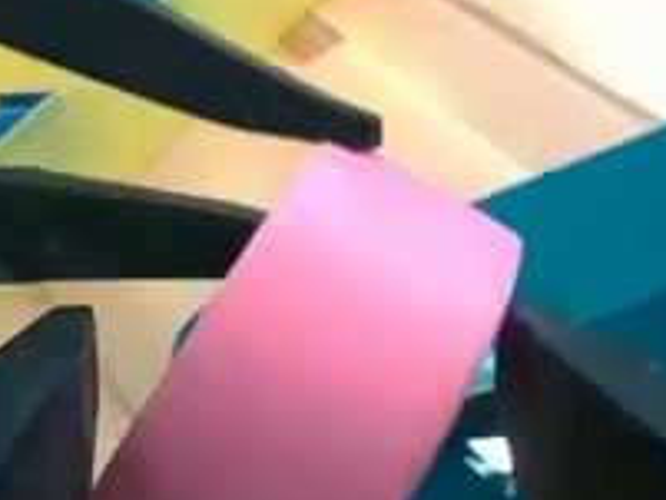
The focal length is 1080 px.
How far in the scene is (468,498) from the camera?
1.057 ft

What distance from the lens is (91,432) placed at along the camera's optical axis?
3.80 inches

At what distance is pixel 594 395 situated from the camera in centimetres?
8.8

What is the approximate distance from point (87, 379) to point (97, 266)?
1.08 inches

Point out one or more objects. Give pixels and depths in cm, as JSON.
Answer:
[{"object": "pink tape roll", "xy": [309, 399], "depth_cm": 10.3}]

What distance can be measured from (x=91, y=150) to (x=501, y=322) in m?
0.30

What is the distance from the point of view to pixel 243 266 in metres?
0.10

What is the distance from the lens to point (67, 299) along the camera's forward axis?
15.35 inches

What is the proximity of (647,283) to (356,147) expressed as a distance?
0.25 meters

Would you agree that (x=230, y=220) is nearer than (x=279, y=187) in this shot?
Yes

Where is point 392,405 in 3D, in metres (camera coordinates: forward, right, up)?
(0.103, 0.005, -0.014)

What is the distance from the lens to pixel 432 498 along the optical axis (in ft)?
1.06

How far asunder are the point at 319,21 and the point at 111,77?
357mm

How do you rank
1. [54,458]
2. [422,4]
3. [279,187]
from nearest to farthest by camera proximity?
[54,458] → [279,187] → [422,4]

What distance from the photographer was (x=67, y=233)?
12.1 centimetres

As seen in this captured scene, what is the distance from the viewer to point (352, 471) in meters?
0.10

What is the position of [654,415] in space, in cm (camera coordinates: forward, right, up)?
(8.3, 2.3, -1.2)

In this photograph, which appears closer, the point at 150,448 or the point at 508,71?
the point at 150,448
